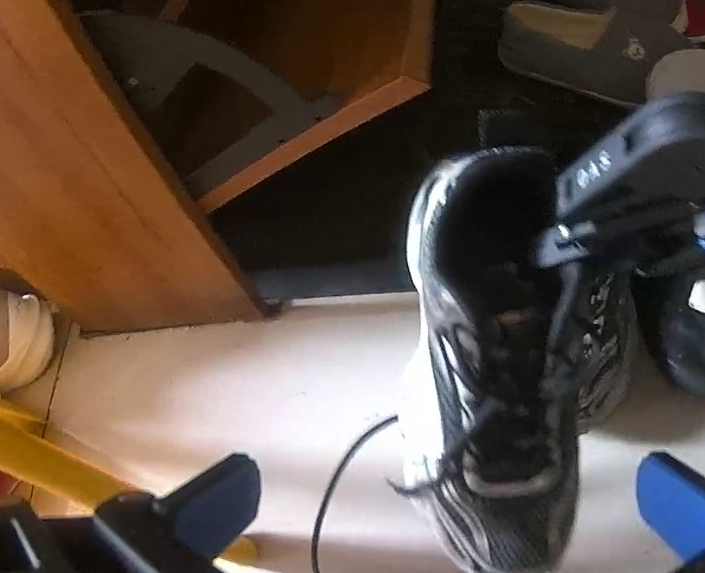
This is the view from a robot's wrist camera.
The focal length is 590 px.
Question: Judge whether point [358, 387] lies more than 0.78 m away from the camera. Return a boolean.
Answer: False

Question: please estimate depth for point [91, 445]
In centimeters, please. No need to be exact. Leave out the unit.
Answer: 52

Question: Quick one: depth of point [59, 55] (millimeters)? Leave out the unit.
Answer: 285

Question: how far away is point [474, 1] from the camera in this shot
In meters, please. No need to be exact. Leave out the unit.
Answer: 0.73

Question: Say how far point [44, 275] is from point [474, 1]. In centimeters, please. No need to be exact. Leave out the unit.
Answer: 63

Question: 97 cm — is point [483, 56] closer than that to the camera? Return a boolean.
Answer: True

